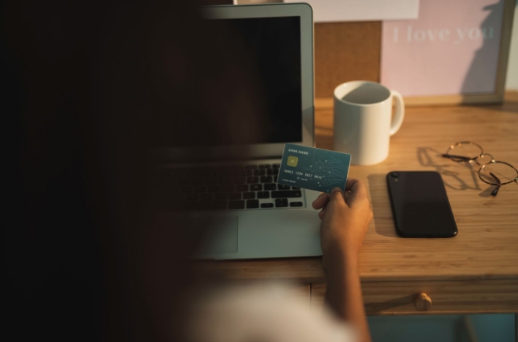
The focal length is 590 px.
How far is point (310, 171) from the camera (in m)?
0.729
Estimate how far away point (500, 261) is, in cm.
66.9
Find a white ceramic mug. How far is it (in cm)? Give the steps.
Pixel: (366, 120)
Edges: (363, 164), (367, 81)
Size in pixels = √((367 - 363)² + (164 - 81)²) = 83 px
Actual size ≈ 11.6 cm
Distance from the camera = focal length · actual size / size in pixels = 590 · 11.6 / 83 = 82.5 cm
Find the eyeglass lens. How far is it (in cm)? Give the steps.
Pixel: (497, 173)
Edges: (478, 173), (517, 174)
Size in pixels = √((517 - 478)² + (174 - 173)²) = 39 px
Actual size ≈ 5.2 cm
Distance from the camera = focal length · actual size / size in pixels = 590 · 5.2 / 39 = 78.7 cm
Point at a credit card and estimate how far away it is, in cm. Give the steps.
Pixel: (313, 168)
Edges: (281, 165), (348, 171)
Size in pixels = √((348 - 281)² + (171 - 165)²) = 67 px
Actual size ≈ 8.3 cm
Distance from the camera = focal length · actual size / size in pixels = 590 · 8.3 / 67 = 73.1 cm
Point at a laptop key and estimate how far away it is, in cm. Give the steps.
Pixel: (286, 194)
Edges: (271, 195), (301, 192)
Size in pixels = √((301 - 271)² + (195 - 192)²) = 30 px
Actual size ≈ 3.9 cm
Distance from the camera = focal length · actual size / size in pixels = 590 · 3.9 / 30 = 76.7 cm
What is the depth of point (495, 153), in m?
0.839
